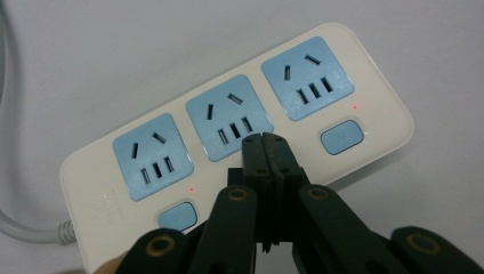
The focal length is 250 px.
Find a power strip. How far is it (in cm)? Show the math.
Location: (312, 94)
Opposite edges: (75, 230), (382, 75)
Apparent size = sqrt((382 - 75)**2 + (230 - 75)**2) = 344 px
Actual size ~ 16.4 cm
Depth = focal length * actual size / apparent size = 250 * 16.4 / 344 = 11.9 cm
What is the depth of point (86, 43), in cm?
17.8
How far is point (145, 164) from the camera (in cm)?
12.1
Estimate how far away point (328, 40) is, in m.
0.123
